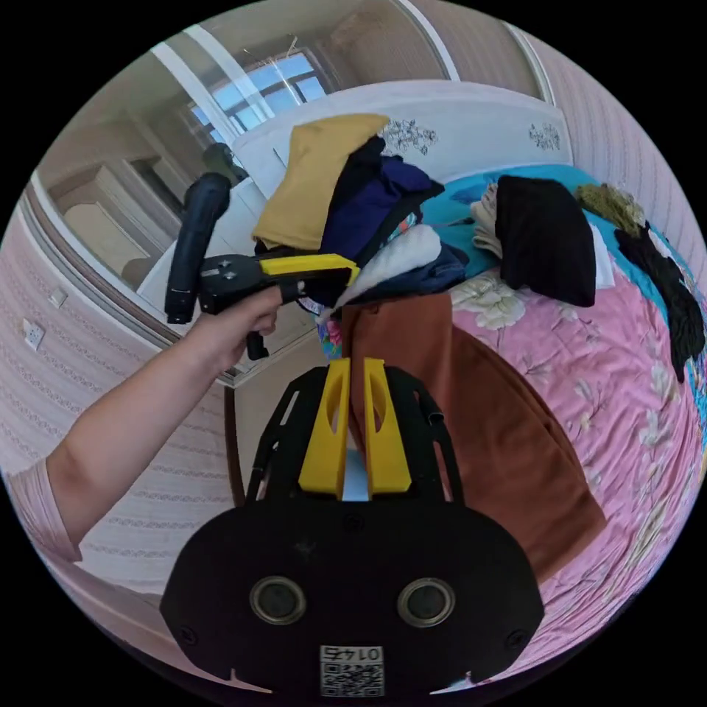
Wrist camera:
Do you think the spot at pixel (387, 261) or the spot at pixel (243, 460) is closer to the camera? spot at pixel (387, 261)
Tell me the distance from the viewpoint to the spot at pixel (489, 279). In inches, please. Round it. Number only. 15
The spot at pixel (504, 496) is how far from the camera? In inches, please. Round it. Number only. 8
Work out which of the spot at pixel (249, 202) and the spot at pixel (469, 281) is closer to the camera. spot at pixel (469, 281)
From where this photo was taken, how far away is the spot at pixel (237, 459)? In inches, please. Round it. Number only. 43
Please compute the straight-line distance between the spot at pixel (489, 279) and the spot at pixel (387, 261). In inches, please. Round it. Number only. 9
